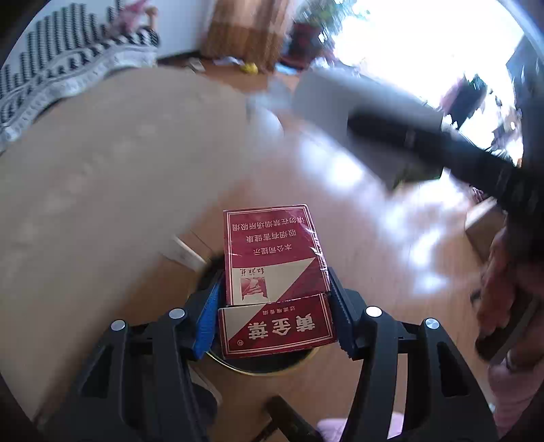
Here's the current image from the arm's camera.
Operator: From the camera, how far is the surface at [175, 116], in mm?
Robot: 244
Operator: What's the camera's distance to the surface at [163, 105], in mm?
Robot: 254
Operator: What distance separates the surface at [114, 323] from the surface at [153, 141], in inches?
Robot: 8.5
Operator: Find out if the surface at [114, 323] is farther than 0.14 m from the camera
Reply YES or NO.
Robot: NO
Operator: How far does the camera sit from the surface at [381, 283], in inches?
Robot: 27.9
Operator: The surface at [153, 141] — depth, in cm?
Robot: 20.8
